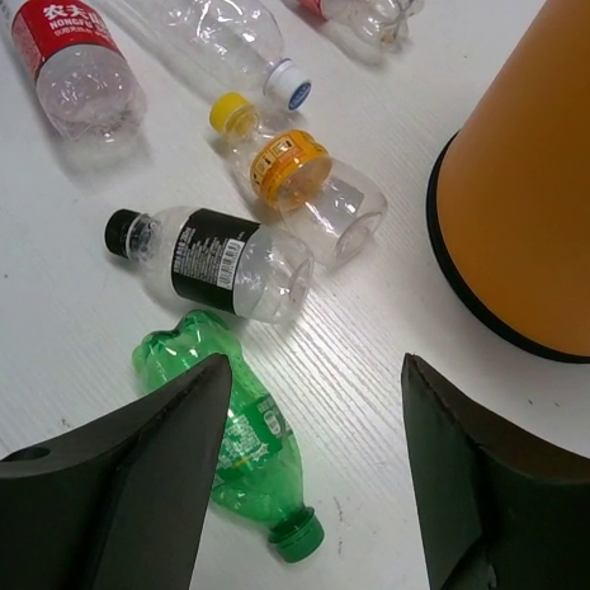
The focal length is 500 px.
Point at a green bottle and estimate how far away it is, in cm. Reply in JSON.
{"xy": [258, 476], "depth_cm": 27.8}
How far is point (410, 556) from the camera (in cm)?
32.6
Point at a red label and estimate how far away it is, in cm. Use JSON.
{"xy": [47, 26], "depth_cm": 31.5}
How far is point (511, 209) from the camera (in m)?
0.293
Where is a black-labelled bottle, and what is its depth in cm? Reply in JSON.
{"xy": [213, 259], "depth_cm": 29.6}
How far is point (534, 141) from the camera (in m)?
0.258
